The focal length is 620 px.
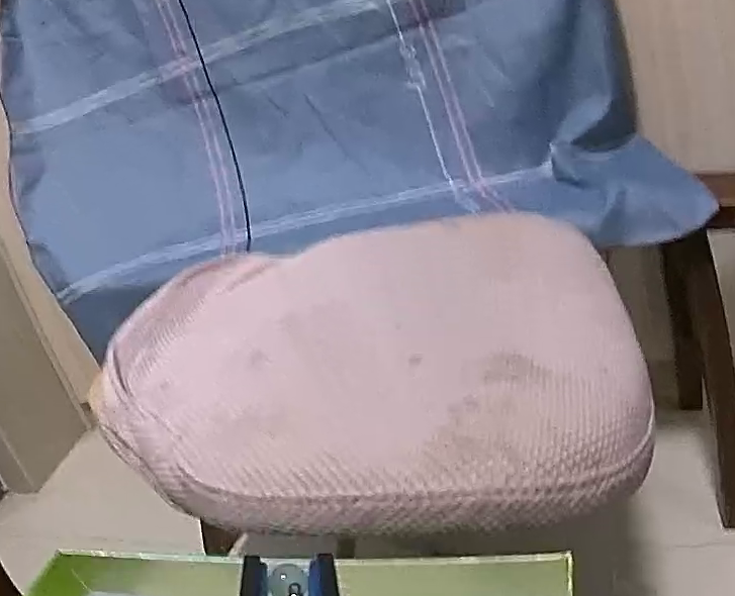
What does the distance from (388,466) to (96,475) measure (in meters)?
1.103

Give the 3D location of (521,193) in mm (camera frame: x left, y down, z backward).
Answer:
(-204, -143, -807)

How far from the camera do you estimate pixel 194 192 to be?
0.885m

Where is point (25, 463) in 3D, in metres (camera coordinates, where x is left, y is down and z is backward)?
(0.737, 0.337, -1.164)

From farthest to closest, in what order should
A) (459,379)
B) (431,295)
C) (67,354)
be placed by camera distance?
(67,354), (431,295), (459,379)

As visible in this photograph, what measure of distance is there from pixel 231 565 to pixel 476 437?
0.135 metres

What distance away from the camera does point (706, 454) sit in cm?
89.9

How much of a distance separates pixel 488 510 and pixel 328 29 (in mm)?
744

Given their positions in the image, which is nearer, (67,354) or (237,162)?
(237,162)

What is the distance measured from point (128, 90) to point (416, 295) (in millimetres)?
663

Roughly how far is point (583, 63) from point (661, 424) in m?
0.610

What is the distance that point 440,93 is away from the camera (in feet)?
2.773

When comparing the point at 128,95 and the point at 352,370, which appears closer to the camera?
the point at 352,370

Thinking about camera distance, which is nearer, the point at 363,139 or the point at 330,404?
the point at 330,404

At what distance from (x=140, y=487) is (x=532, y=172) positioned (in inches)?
36.06

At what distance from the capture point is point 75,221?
0.871 m

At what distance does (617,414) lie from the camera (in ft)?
1.013

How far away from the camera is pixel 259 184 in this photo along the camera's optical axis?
883 mm

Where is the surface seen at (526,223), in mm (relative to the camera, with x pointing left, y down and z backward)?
(-145, -71, -557)

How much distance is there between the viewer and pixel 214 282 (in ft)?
1.879

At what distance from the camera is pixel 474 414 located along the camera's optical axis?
31.7 centimetres

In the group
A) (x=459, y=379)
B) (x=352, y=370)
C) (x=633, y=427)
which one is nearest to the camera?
(x=633, y=427)

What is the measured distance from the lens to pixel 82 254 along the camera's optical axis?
0.859m
